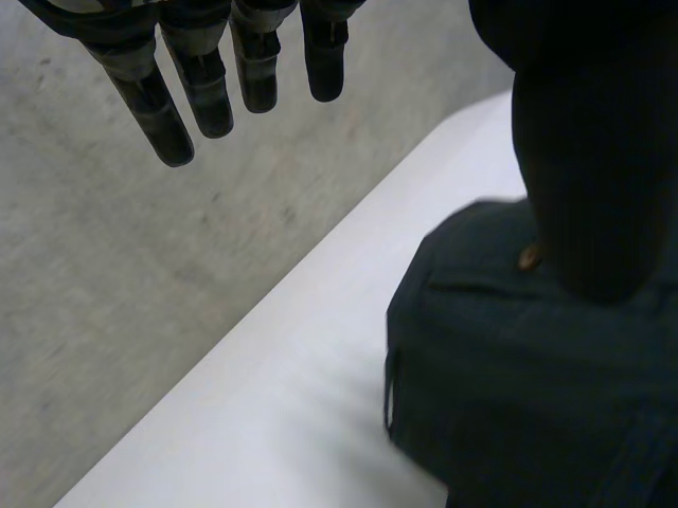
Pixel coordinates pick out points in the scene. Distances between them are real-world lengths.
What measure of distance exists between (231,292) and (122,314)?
0.15m

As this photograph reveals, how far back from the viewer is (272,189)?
0.68m

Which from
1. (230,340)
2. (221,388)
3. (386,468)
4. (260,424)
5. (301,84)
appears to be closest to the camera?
(386,468)

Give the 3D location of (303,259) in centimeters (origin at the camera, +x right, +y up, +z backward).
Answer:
(-6.1, -0.4, -70.0)

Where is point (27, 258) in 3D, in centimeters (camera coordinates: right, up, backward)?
(-38.4, -0.1, -50.6)

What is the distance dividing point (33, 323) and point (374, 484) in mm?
479

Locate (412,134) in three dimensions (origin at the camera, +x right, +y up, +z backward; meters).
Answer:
(0.148, 0.251, -0.847)

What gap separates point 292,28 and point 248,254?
1.296 feet

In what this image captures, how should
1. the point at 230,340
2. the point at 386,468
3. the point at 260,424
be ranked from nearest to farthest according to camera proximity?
the point at 386,468 < the point at 260,424 < the point at 230,340

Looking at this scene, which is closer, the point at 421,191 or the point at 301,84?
the point at 421,191

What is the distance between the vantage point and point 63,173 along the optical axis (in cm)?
52.7

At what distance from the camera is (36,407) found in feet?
1.67

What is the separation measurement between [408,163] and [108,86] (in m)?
0.50

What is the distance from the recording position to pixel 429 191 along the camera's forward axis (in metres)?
0.59

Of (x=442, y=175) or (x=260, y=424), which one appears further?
(x=442, y=175)

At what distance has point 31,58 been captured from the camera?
0.51m

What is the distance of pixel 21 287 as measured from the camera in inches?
19.81

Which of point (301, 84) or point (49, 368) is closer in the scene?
point (49, 368)

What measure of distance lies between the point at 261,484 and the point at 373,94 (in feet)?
2.28

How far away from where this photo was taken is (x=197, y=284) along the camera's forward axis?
616 millimetres

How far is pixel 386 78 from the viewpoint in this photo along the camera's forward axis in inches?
31.92

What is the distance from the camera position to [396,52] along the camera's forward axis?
0.83 meters

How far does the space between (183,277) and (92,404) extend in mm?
201
